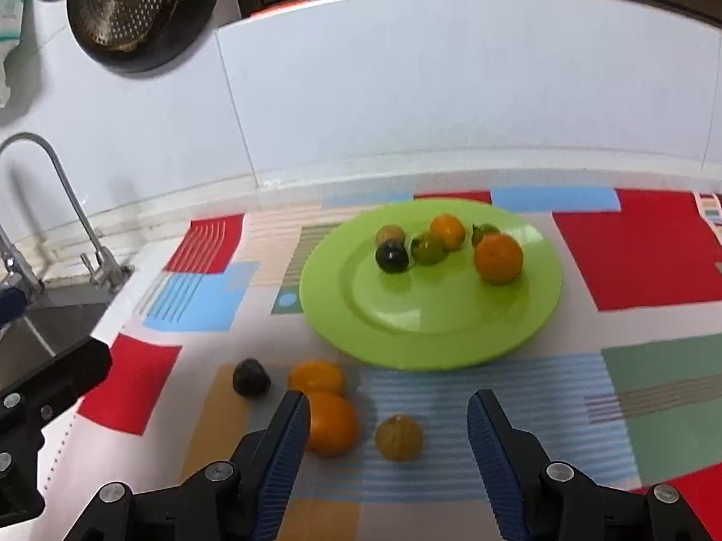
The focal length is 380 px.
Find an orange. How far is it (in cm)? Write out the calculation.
Pixel: (498, 257)
Edge pixels: (473, 259), (523, 259)
Size in the image = 523 - 473 = 50 px
Physical size ≈ 4.0 cm
Depth = focal length * physical size / size in the image = 380 * 4.0 / 50 = 30.4 cm
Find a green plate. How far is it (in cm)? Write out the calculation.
Pixel: (422, 318)
Edge pixels: (300, 284), (561, 284)
Size in the image = 561 - 300 = 261 px
Physical size ≈ 21.4 cm
Depth = focal length * physical size / size in the image = 380 * 21.4 / 261 = 31.2 cm
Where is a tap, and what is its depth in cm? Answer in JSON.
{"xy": [109, 274], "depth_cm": 41.3}
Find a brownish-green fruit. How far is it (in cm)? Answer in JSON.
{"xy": [425, 246], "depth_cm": 32.4}
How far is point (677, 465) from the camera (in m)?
0.170
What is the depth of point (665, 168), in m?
0.363
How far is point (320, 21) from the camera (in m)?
0.304
